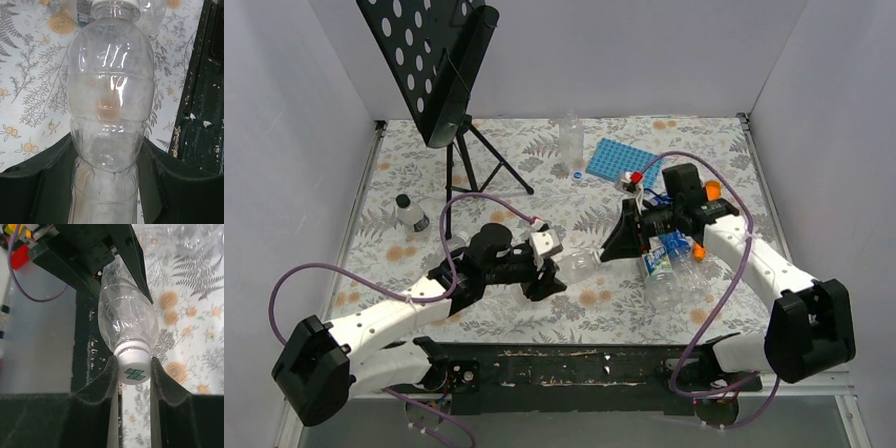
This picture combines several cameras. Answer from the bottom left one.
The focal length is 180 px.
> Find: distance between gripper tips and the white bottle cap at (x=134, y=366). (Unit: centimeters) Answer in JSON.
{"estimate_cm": 1.1}
